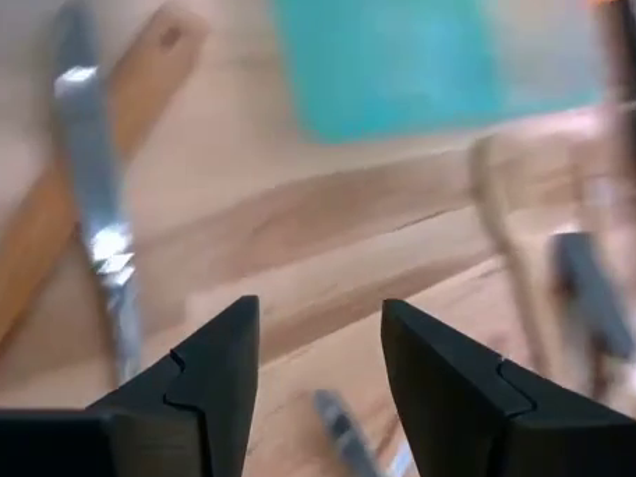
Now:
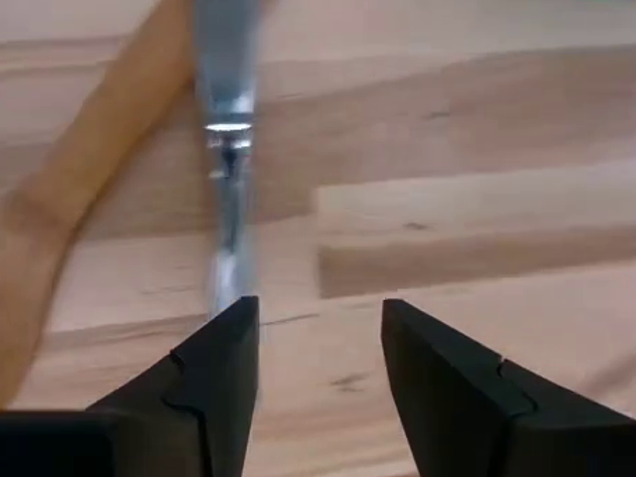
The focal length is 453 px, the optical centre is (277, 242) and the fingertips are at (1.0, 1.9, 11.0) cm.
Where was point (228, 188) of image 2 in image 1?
[123, 308]
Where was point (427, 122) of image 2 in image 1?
[255, 234]
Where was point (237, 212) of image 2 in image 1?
[131, 327]
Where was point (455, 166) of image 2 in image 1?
[280, 260]
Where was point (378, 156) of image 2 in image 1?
[226, 265]
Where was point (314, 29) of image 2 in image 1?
[163, 183]
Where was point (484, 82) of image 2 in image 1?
[287, 201]
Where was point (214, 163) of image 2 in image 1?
[106, 292]
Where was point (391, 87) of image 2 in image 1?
[225, 214]
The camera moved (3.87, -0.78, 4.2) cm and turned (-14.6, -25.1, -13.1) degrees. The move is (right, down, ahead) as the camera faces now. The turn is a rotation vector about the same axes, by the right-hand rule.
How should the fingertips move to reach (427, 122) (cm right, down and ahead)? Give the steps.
Same point in image 1: (255, 234)
Lens distortion: small
Corrected for the turn = (255, 234) rotated by (14.6, 25.1, 13.1) degrees = (483, 128)
Parallax in x = 483 - 427 = 56 px
Pixels from centre = 483 - 277 = 206 px
Depth = (focal length * move right - pixels from centre * move ahead) / parallax = (453 * 3.87 - 206 * 4.2) / 56 = (1753.11 - 865.2) / 56 = 887.91 / 56 = 15.9 cm
Right of the camera = (x - centre x) * depth / focal length = (427 - 277) * 15.9 / 453 = 5.3 cm
Down from the camera = (y - centre y) * depth / focal length = (122 - 242) * 15.9 / 453 = -4.2 cm
From the fingertips = (right, down, depth) - fingertips = (5.3, -4.2, 15.9) - (1.0, 1.9, 11.0) = (4.3, -6.1, 4.9) cm
Would closing now pinch that exact spot? no
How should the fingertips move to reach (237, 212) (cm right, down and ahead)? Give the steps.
Same point in image 1: (131, 327)
Lens distortion: small
Corrected for the turn = (131, 327) rotated by (14.6, 25.1, 13.1) degrees = (333, 197)
Parallax in x = 333 - 237 = 96 px
Pixels from centre = 333 - 277 = 56 px
Depth = (focal length * move right - pixels from centre * move ahead) / parallax = (453 * 3.87 - 56 * 4.2) / 96 = (1753.11 - 235.2) / 96 = 1517.91 / 96 = 15.8 cm
Right of the camera = (x - centre x) * depth / focal length = (237 - 277) * 15.8 / 453 = -1.4 cm
Down from the camera = (y - centre y) * depth / focal length = (212 - 242) * 15.8 / 453 = -1.0 cm
From the fingertips = (right, down, depth) - fingertips = (-1.4, -1.0, 15.8) - (1.0, 1.9, 11.0) = (-2.4, -2.9, 4.8) cm
Would closing now pinch that exact spot? no
